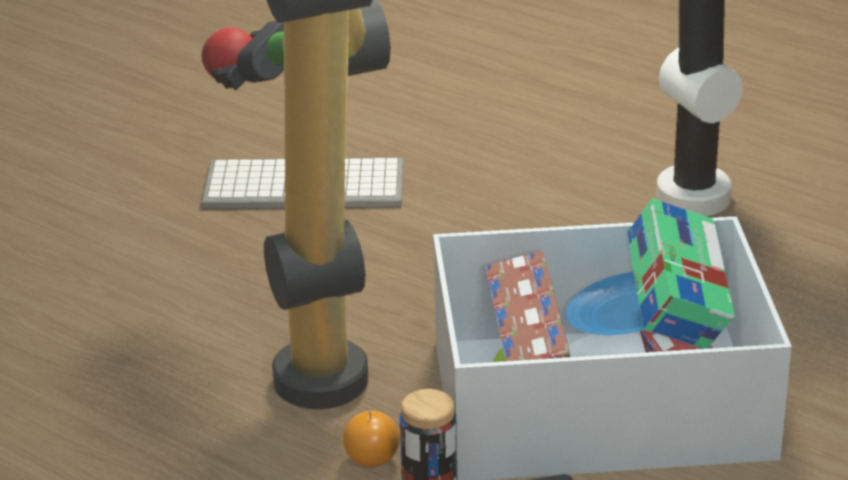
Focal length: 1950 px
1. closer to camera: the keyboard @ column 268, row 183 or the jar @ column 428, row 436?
jar
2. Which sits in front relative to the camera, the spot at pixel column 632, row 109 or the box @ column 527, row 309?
box @ column 527, row 309
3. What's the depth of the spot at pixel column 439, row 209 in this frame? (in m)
2.93
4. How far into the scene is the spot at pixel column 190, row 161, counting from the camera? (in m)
3.07
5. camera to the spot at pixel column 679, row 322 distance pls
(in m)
2.37
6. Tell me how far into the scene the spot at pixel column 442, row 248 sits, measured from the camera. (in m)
2.55
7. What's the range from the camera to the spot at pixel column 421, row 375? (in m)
2.57
